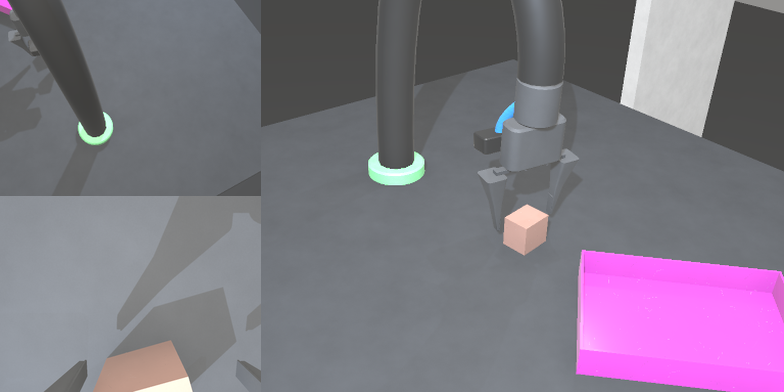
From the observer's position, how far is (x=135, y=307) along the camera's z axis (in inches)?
4.63

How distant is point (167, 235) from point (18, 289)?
0.107m

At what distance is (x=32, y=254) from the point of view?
0.118 m

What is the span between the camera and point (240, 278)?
0.111 m

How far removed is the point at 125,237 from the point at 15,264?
75 mm

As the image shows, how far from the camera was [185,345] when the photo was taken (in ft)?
0.388

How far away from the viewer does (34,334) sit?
0.124 m

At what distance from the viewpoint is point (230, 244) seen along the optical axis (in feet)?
0.359

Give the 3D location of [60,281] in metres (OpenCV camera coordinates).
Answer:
(-0.047, -0.009, 0.119)

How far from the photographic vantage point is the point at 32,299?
121mm

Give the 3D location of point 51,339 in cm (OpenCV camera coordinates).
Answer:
(-5.5, 3.2, 12.4)

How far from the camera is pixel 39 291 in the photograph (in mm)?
120

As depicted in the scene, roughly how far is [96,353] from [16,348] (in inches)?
2.22

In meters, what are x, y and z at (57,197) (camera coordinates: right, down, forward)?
(-0.047, -0.062, 0.113)

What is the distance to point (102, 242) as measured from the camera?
0.114 metres
